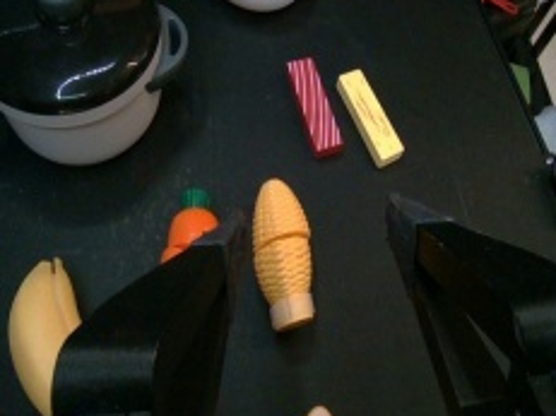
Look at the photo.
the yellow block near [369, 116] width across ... 29 millimeters
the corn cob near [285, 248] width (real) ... 37 millimeters
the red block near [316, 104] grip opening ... 27 millimeters
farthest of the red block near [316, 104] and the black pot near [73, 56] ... the red block
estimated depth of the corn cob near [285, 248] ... 236 millimeters
